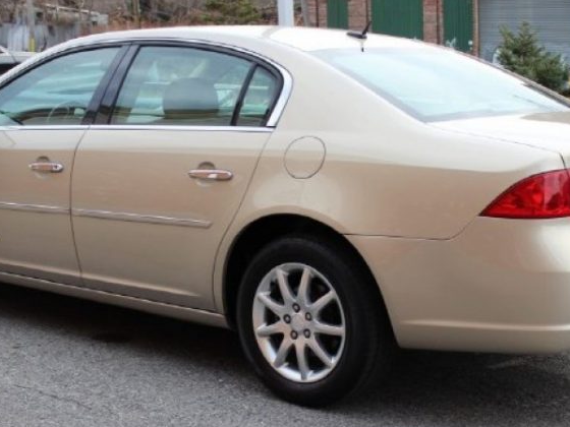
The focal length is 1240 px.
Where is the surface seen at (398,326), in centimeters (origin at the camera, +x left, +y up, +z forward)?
(-43, -43, 476)

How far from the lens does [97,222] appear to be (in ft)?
18.8

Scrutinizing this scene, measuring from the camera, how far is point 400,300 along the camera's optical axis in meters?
4.72

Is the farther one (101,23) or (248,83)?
(101,23)

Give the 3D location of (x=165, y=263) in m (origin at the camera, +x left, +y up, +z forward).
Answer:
(0.53, -0.22, 5.51)

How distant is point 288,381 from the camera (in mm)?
5064

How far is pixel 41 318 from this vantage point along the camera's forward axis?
6605mm

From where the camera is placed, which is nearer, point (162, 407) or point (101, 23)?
point (162, 407)

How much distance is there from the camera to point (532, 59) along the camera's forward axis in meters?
22.8

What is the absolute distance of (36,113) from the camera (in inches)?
244

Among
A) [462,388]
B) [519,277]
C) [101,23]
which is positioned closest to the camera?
[519,277]

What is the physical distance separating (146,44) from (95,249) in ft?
3.28

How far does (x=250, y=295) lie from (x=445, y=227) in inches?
38.8

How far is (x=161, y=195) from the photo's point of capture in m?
5.47

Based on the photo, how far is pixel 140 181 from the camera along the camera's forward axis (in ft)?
18.2

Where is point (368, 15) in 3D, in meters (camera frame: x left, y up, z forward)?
(-2.18, 5.14, 32.47)

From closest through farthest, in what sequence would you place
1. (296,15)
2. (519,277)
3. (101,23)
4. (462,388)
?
(519,277)
(462,388)
(296,15)
(101,23)

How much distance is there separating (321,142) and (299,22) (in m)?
34.1

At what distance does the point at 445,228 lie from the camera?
15.1 ft

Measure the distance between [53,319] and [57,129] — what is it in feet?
3.71

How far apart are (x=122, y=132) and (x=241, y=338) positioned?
1.16 metres

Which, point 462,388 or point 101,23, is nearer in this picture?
point 462,388

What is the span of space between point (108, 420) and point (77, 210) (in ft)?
4.19
